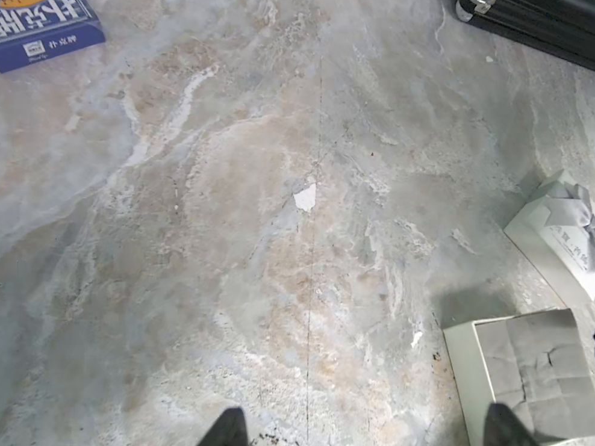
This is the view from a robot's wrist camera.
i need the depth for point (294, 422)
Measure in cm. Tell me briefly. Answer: The range from the camera to point (294, 422) is 23.1 cm.
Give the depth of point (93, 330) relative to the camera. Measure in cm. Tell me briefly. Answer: The z-distance from the camera to point (93, 330) is 22.9 cm.
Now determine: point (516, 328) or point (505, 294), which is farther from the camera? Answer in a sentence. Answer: In terms of distance to the camera, between point (516, 328) and point (505, 294) the larger belongs to point (505, 294).
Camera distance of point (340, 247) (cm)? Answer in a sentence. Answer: Relative to the camera, point (340, 247) sits at a depth of 27.0 cm.
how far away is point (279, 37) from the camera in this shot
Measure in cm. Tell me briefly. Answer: Looking through the camera, point (279, 37) is about 31.8 cm away.
